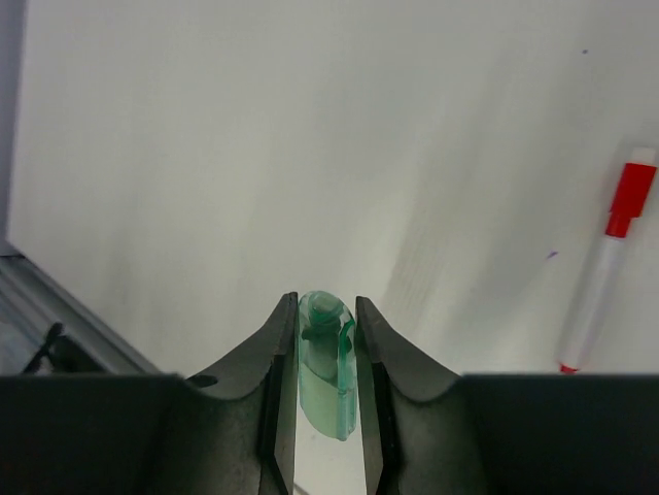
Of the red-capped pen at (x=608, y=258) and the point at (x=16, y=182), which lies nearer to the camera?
the red-capped pen at (x=608, y=258)
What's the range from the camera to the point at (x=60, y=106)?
43.6cm
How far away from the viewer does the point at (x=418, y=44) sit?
22.9cm
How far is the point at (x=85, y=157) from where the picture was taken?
41.7cm
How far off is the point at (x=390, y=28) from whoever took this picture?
23.7cm
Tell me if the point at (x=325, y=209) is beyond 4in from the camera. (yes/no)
yes
